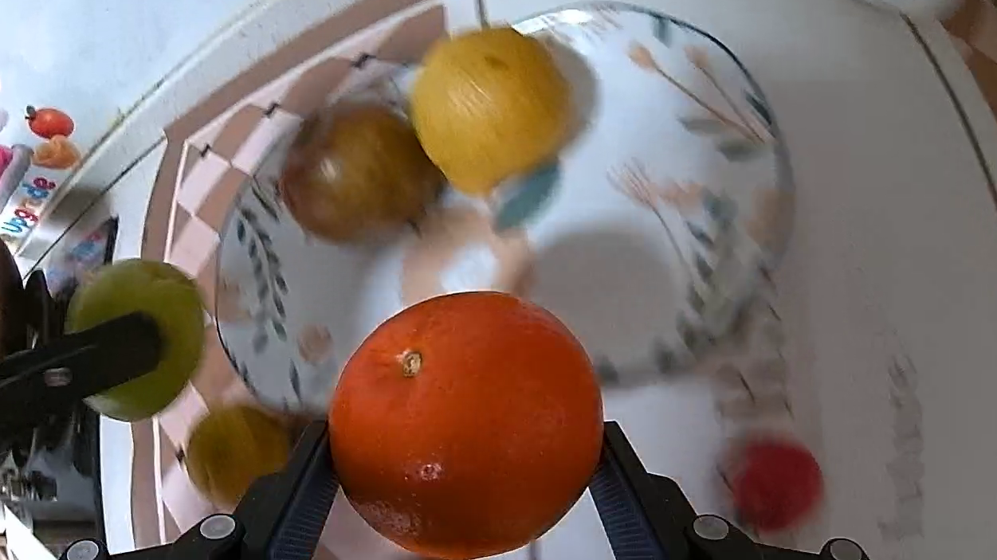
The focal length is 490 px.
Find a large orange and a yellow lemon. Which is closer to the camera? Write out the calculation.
Large orange: pixel (467, 410), depth ≈ 8.7 cm
Yellow lemon: pixel (489, 105), depth ≈ 15.5 cm
Depths: 8.7 < 15.5
Closer to the camera: large orange
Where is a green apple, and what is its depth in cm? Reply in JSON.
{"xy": [135, 284], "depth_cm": 13.6}
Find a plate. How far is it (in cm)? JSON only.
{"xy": [653, 227], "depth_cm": 17.2}
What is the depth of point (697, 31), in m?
0.154
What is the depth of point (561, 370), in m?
0.094
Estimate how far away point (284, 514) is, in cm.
7.8
